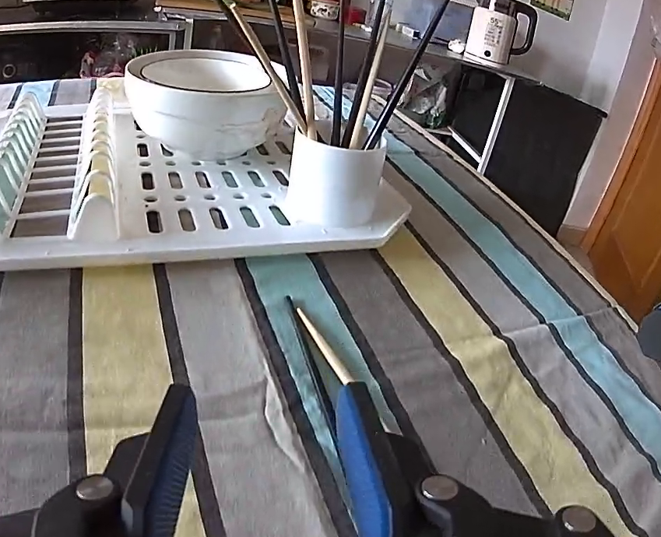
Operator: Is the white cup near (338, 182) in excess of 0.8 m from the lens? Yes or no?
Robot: no
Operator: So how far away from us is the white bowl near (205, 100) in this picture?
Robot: 0.337 m
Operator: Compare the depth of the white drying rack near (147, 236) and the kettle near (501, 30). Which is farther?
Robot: the kettle
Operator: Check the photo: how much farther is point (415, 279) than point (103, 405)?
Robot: 0.142 m
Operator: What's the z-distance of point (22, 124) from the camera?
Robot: 0.349 m
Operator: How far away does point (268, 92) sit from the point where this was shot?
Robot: 0.363 m
